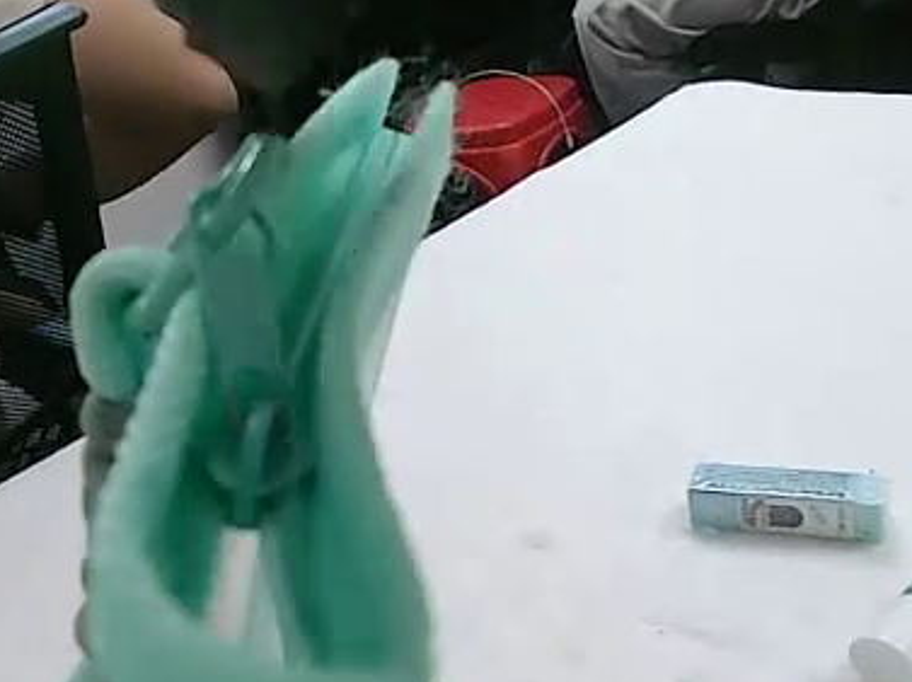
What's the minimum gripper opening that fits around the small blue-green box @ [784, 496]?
2.1 cm
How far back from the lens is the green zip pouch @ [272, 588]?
10.7 cm
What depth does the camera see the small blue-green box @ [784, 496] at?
33.6 cm
